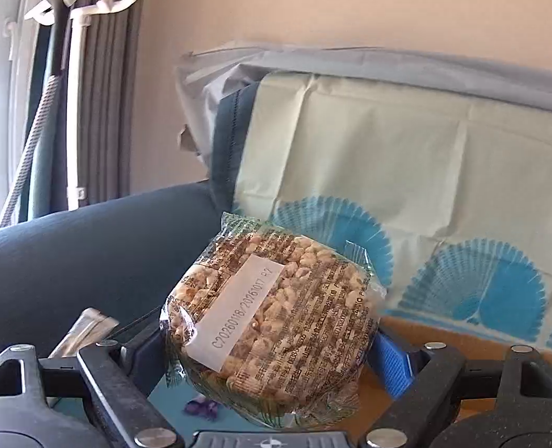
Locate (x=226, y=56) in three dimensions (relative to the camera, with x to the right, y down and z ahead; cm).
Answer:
(-11.0, -37.7, 82.0)

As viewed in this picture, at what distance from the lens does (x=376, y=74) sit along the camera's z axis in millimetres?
671

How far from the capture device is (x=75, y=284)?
0.41m

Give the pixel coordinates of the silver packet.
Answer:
[83,337]

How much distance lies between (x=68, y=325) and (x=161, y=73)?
0.82m

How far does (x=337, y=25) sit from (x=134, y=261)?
2.198ft

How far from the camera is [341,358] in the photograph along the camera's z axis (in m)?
0.11

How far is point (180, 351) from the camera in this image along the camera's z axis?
112 mm

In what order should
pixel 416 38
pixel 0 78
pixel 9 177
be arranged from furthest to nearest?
pixel 9 177
pixel 0 78
pixel 416 38

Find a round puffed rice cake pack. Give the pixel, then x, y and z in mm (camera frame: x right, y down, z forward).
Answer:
[270,327], at (-2, 30, 112)

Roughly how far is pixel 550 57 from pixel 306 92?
55.1 centimetres

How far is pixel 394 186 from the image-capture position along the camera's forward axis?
65.8cm

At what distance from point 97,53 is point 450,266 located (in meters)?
0.96

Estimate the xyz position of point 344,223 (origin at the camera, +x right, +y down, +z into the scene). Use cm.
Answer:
(12.0, -0.1, 68.0)

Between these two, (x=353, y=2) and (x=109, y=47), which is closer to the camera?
(x=353, y=2)

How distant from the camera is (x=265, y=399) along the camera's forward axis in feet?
0.32

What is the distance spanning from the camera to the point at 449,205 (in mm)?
621

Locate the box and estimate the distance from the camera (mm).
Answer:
(475, 343), 383 mm

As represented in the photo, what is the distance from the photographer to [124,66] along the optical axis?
998mm
